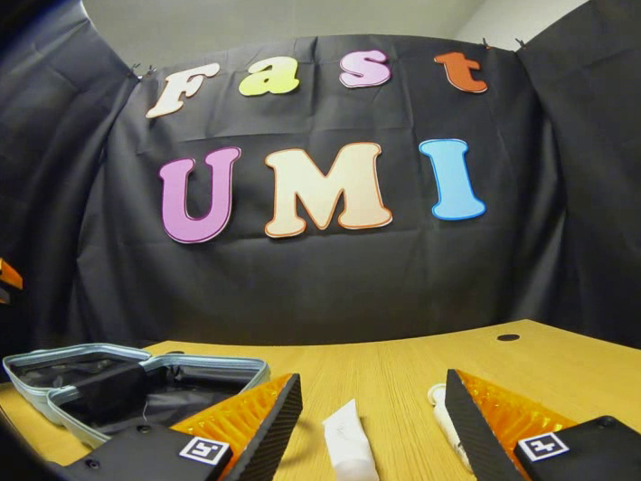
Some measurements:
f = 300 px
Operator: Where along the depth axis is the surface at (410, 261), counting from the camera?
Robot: Around 833 millimeters
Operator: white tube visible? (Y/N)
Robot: Y
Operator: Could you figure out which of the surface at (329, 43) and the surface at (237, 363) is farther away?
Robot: The surface at (329, 43)
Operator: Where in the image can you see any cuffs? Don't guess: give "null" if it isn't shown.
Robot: null
